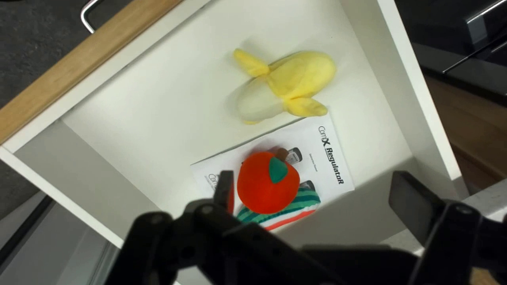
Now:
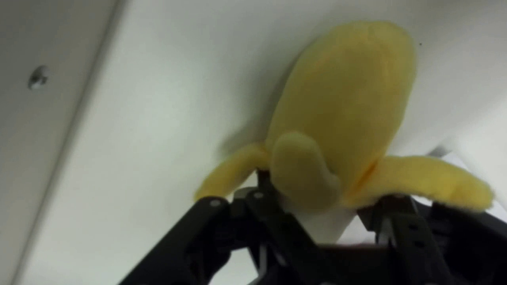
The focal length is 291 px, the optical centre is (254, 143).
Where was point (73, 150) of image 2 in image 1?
[164, 39]
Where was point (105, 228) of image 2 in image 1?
[151, 90]
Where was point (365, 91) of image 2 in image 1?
[305, 59]
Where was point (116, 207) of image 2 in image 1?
[165, 79]
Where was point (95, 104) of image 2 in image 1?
[188, 22]
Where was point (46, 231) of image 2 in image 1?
[117, 78]
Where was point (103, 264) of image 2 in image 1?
[136, 112]
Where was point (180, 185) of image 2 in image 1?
[205, 79]
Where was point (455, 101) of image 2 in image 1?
[336, 86]
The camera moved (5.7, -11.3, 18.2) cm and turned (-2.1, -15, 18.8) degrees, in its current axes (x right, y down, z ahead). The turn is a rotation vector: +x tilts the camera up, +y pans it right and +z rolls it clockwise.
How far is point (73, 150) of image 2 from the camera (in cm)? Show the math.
Match in image 1: (164, 39)
Lens distortion: small
Without the rotation = (164, 39) rotated by (2.1, 15, -18.8) degrees = (212, 54)
Shift in x = 212 − 73 = 139 px
Pixels from centre = 212 − 254 = -42 px
Depth = (focal length × move right − pixels from centre × move ahead) ÷ shift = (291 × 5.7 − (-42) × 18.2) ÷ 139 = (1658.7 − (-764.4)) ÷ 139 = 2423.1 ÷ 139 = 17.4 cm
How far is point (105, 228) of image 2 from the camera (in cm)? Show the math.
Match in image 1: (151, 90)
Lens distortion: small
Without the rotation = (151, 90) rotated by (2.1, 15, -18.8) degrees = (217, 105)
Shift in y = 105 − 228 = -123 px
Pixels from centre = 105 − 143 = -38 px
Depth = (focal length × move down − pixels from centre × move ahead) ÷ shift = (291 × (-11.3) − (-38) × 18.2) ÷ (-123) = (-3288.3 − (-691.6)) ÷ (-123) = -2596.7 ÷ (-123) = 21.1 cm
